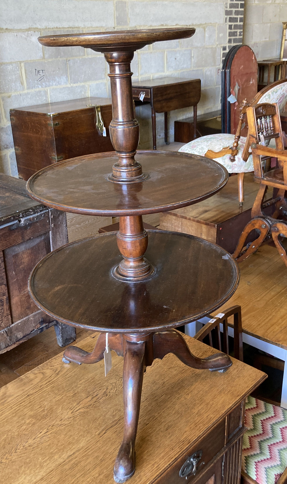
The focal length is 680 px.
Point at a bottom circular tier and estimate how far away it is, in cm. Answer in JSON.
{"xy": [133, 303], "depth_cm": 180.9}
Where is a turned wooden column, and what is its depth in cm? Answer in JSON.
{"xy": [124, 119], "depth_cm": 171.9}
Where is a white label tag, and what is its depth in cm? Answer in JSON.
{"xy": [107, 357], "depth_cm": 196.4}
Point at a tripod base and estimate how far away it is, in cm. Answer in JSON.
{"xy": [134, 377], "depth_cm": 186.0}
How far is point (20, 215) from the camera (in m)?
2.473
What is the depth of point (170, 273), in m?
1.938
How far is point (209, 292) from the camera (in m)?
1.818
